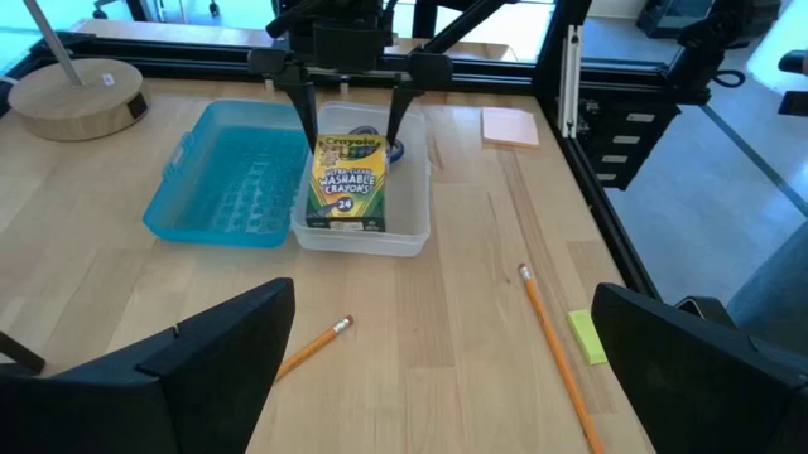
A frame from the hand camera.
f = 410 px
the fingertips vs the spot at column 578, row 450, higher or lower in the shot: higher
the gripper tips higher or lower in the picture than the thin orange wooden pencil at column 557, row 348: higher
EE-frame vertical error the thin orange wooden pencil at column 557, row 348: down by 162 mm
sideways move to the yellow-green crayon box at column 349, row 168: left by 67 mm
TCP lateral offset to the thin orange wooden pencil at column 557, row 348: right by 119 mm
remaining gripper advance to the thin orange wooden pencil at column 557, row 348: 202 mm
